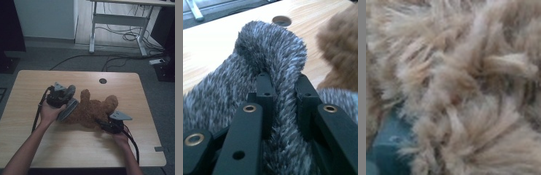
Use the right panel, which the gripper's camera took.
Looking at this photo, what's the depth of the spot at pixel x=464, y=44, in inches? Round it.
It's roughly 3in from the lens.
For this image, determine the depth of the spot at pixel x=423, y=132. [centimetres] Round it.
I'd say 8cm.
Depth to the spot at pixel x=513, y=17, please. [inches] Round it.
The depth is 3in.
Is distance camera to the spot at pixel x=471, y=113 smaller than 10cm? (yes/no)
yes
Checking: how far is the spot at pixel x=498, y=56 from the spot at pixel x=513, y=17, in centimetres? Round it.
Around 1cm.
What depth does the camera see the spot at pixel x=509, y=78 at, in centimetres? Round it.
It's about 7cm away.
